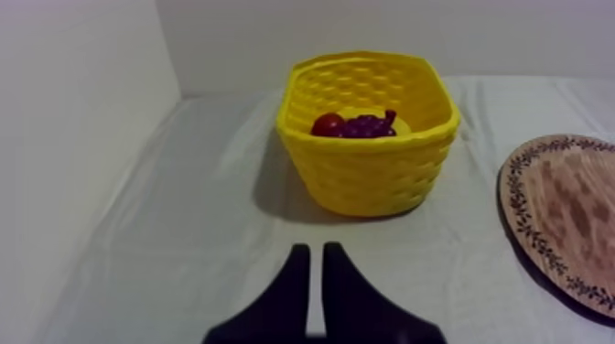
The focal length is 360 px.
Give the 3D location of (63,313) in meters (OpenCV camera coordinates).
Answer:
(-0.289, 0.164, 0.323)

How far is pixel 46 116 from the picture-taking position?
353mm

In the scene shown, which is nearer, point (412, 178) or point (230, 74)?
point (412, 178)

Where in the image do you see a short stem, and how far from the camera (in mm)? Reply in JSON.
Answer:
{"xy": [392, 115], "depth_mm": 465}

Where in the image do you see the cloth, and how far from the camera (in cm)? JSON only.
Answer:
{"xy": [183, 229], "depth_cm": 41.9}

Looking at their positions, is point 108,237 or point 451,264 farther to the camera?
point 108,237

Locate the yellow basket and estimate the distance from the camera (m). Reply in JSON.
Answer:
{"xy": [365, 178], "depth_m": 0.344}

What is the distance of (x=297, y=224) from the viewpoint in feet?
1.315

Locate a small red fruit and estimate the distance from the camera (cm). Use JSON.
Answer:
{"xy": [327, 124], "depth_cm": 47.2}

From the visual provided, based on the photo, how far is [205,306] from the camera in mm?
326

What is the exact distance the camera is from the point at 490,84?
607 mm

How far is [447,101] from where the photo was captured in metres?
0.356

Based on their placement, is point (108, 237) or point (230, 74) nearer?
point (108, 237)

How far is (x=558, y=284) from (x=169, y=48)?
0.756m

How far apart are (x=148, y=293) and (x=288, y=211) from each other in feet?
0.620

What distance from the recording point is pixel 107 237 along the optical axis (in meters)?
0.420

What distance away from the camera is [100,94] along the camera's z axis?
1.522ft

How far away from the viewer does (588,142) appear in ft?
1.375

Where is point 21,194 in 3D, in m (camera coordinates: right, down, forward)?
(-0.329, 0.022, 0.310)

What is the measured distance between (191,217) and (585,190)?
20.23 inches

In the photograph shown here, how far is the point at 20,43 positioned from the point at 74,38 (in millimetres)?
105
